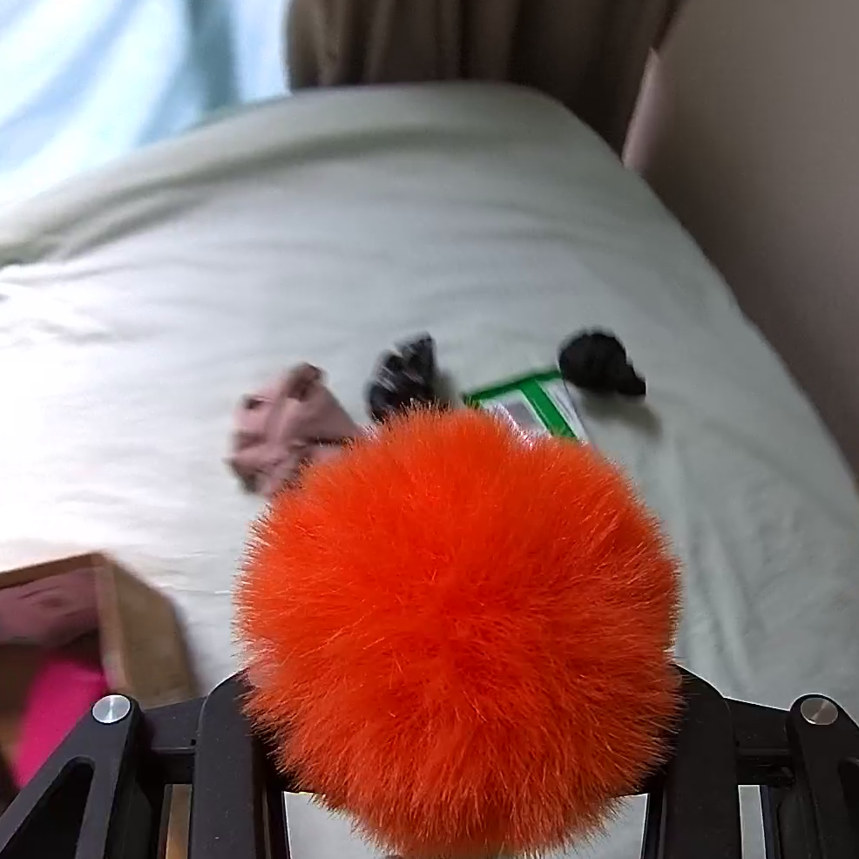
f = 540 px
Q1. How far back from the lens is the black patterned cloth at 400,371 in m? Just the number.
A1. 0.340

Q2. What's the as-the-crow-flies distance from the fluffy orange pompom at 456,631 to the pale green bed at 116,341 in m? Just the number.
A2. 0.446

Q3. Any idea how wide the black scrunchie is in m? Just the number.
A3. 0.055

Q4. Tell me: the open cardboard box or the pink cloth at 283,428, which is nearer the camera?
A4. open cardboard box

Q5. Compare the fluffy orange pompom with the green packet: which one is closer to the camera?
A5. fluffy orange pompom

